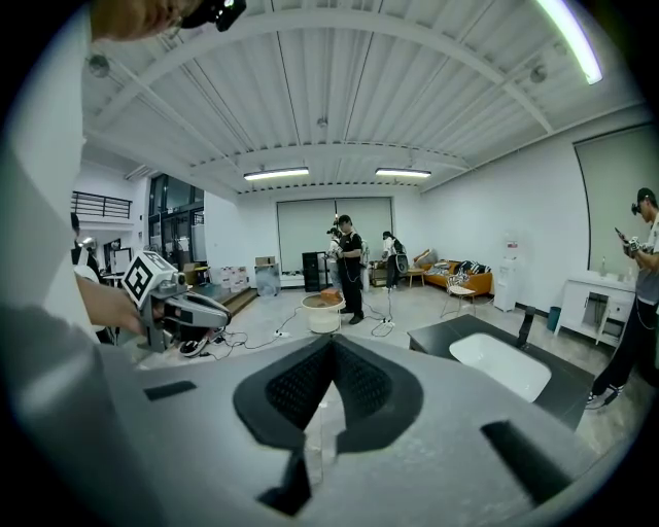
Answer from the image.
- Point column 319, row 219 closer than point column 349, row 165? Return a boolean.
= false
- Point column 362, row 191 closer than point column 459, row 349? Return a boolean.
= false
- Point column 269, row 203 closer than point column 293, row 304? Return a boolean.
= false
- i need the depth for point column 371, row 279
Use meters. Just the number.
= 4.45
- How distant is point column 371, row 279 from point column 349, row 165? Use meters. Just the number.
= 3.09
